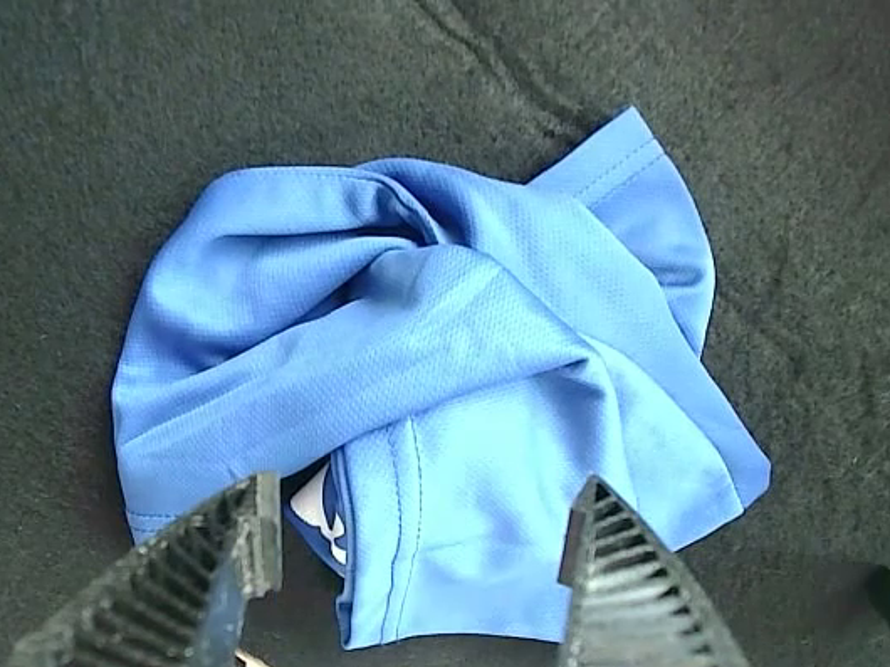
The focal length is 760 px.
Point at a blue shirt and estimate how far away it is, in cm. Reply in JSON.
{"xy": [442, 422], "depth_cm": 24.5}
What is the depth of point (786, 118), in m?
0.283
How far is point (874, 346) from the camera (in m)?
0.298
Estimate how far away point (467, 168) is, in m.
0.271
